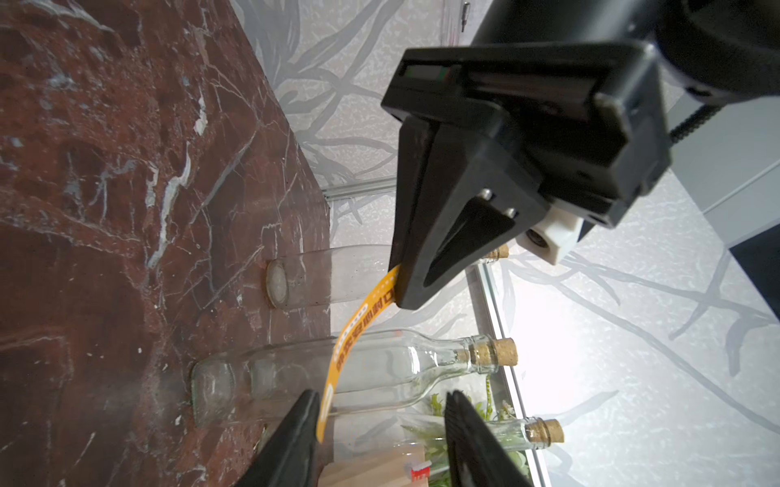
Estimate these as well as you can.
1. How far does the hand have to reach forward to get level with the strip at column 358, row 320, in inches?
1.2
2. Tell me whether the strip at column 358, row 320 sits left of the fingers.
yes
